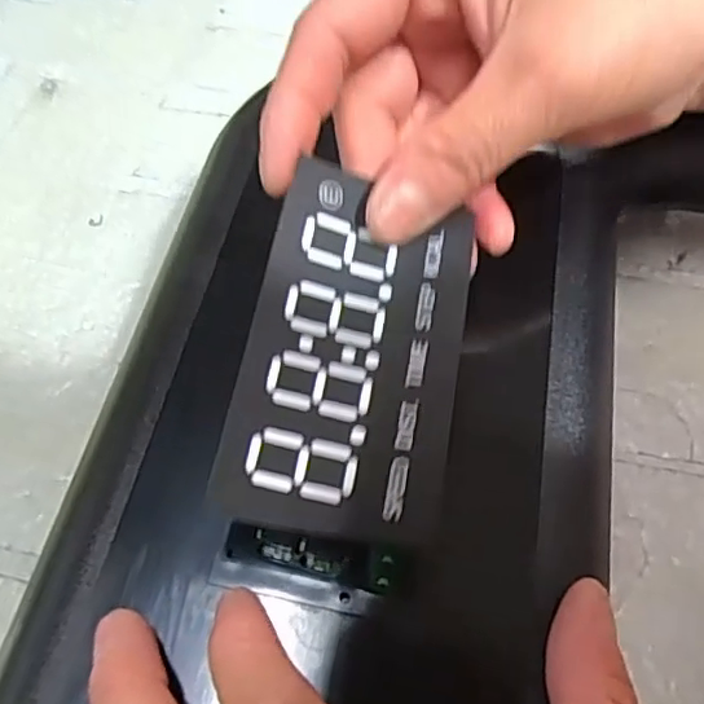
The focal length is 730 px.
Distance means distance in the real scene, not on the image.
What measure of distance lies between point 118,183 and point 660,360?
223 millimetres

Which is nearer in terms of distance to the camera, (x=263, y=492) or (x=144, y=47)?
(x=263, y=492)

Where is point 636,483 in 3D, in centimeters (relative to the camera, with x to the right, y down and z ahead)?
(9.0, 4.2, 23.2)

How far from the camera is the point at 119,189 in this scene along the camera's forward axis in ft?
0.99

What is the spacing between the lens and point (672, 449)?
0.779ft

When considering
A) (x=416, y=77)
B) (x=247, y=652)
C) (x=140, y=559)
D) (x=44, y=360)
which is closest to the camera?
(x=247, y=652)

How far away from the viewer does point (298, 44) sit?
0.18 metres

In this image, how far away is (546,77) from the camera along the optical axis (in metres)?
0.17

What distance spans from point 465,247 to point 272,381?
61mm

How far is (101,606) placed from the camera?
16.3 cm

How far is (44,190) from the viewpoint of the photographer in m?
0.30

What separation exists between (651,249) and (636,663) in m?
0.15

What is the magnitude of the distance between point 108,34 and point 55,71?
0.03m

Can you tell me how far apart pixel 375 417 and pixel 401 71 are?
9.7cm

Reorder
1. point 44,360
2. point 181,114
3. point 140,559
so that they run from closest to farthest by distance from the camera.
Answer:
point 140,559
point 44,360
point 181,114

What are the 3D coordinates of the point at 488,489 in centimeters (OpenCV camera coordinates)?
(3.3, 3.3, 17.6)

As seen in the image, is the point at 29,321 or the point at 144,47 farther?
the point at 144,47

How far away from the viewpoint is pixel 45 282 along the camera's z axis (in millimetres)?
276

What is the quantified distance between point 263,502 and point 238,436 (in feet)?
0.05

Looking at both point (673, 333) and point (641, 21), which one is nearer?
point (641, 21)

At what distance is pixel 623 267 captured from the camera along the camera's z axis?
0.28 m

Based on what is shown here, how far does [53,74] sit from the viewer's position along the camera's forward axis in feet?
1.11

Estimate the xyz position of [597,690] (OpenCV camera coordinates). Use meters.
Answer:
(0.048, 0.067, 0.143)
